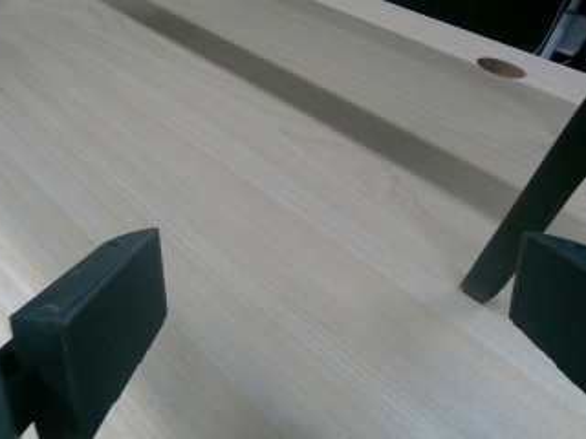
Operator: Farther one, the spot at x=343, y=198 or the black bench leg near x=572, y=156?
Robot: The spot at x=343, y=198.
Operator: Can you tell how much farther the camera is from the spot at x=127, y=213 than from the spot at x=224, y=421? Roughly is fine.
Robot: 6 centimeters.
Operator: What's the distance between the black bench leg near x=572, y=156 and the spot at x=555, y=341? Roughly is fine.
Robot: 7 centimeters.
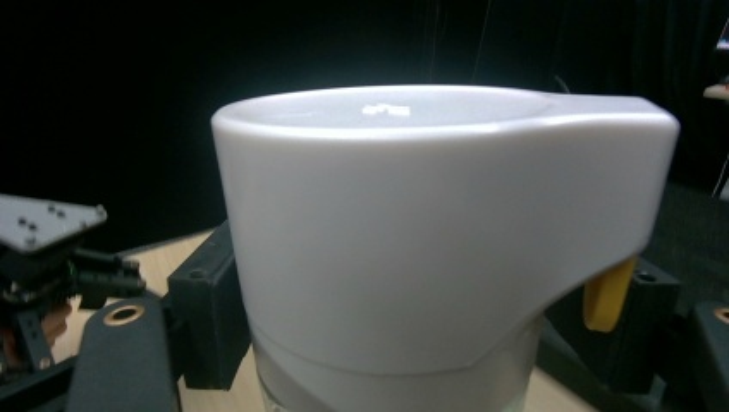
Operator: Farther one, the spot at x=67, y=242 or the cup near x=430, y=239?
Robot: The spot at x=67, y=242.
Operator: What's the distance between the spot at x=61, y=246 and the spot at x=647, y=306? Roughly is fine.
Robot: 31 centimeters.
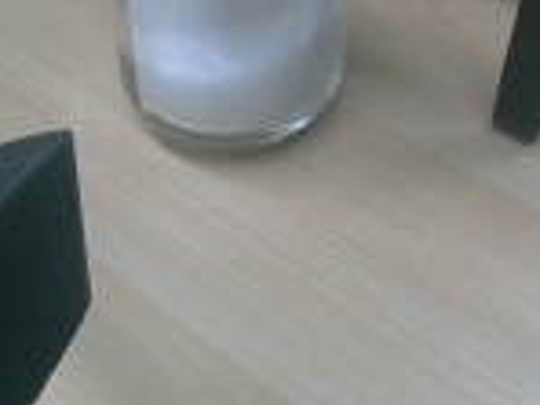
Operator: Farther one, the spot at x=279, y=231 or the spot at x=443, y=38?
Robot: The spot at x=443, y=38.
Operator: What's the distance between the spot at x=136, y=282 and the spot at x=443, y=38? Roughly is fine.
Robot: 13 centimeters.
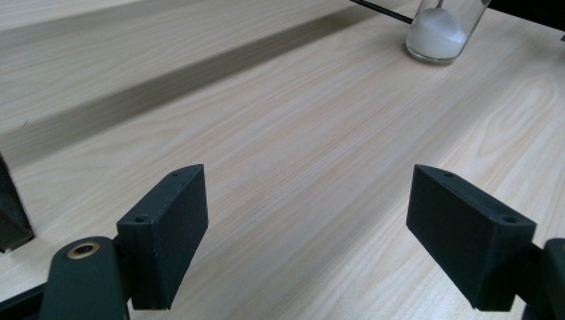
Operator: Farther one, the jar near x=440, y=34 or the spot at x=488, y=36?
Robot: The spot at x=488, y=36.
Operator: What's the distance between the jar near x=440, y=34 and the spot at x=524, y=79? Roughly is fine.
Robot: 12 centimeters.
